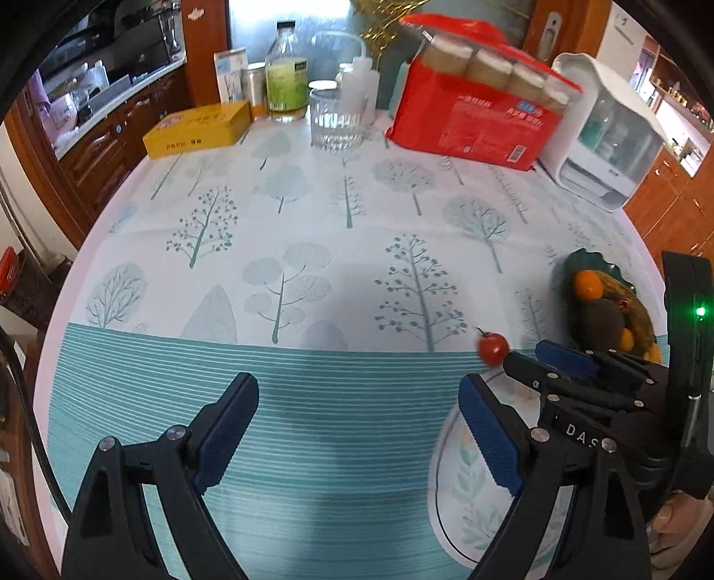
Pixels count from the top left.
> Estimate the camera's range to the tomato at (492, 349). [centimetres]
20
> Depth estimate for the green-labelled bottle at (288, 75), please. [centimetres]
34
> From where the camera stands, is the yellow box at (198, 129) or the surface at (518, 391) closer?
surface at (518, 391)
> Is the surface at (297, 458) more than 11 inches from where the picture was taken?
No.
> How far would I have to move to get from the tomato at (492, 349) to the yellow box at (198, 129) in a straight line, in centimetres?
49
